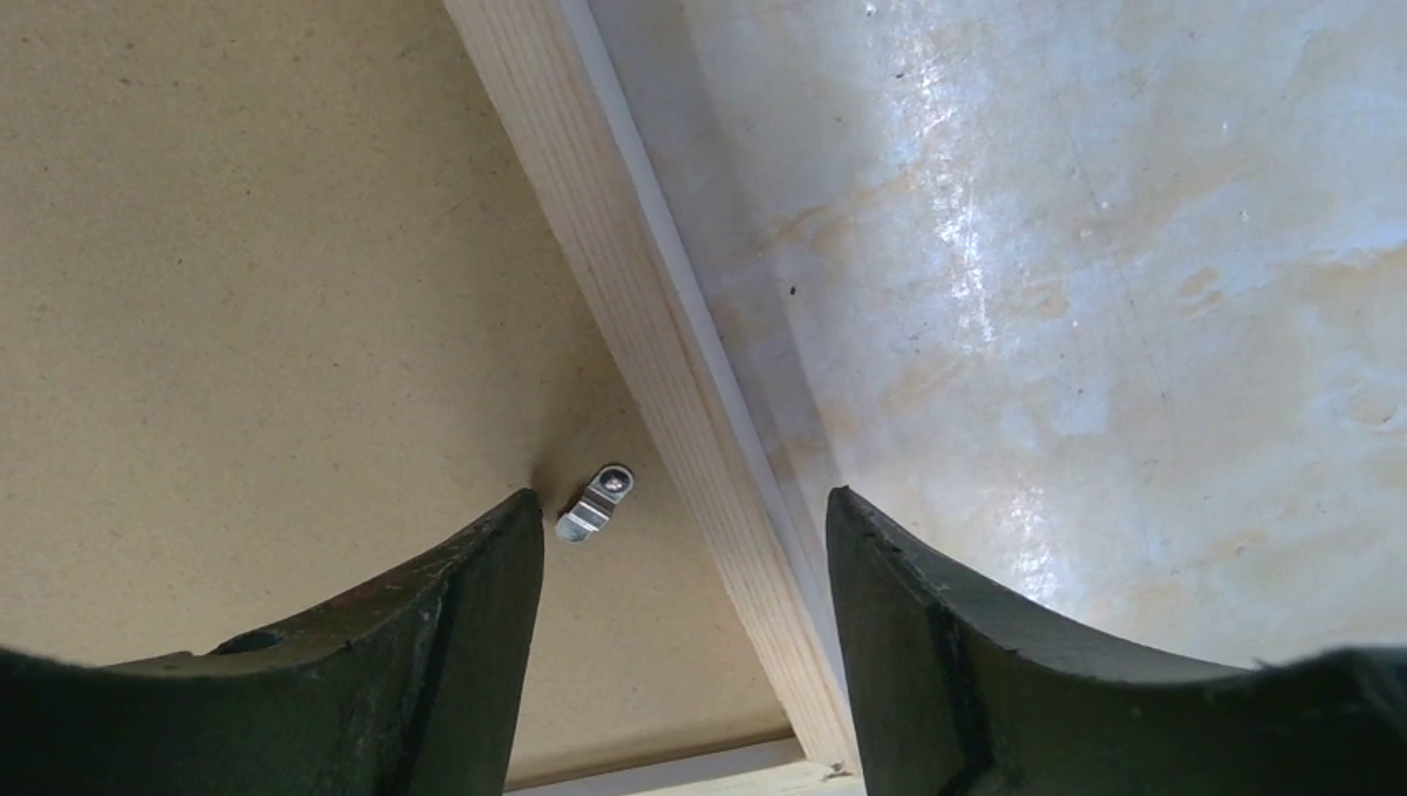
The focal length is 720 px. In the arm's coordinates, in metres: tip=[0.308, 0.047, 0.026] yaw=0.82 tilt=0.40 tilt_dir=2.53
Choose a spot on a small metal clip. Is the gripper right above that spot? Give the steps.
Small metal clip: pixel (594, 503)
Going straight down, the gripper lands at: (684, 501)
Error right in the image: about -0.020 m
Error up in the image: about -0.005 m
Image right, in the arm's axes = (cos(yaw), sin(yaw)) = (cos(0.82), sin(0.82)) = (0.682, 0.731)
Image up, in the arm's axes = (-sin(yaw), cos(yaw)) = (-0.731, 0.682)
Move = error right * image right + error up * image up = -0.020 * (0.682, 0.731) + (-0.005) * (-0.731, 0.682) = (-0.010, -0.018) m
New position = tip + move = (0.308, 0.047) + (-0.010, -0.018) = (0.298, 0.029) m
Length of the move = sqrt((-0.010)^2 + (-0.018)^2) = 0.021 m
Lined up (within 0.02 m)? 0.021 >= 0.02, so no
